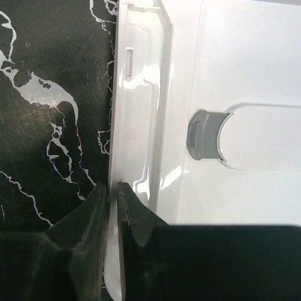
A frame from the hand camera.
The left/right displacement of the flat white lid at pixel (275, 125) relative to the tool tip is 10.3 cm right.
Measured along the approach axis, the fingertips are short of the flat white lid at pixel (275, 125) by 3.1 cm.
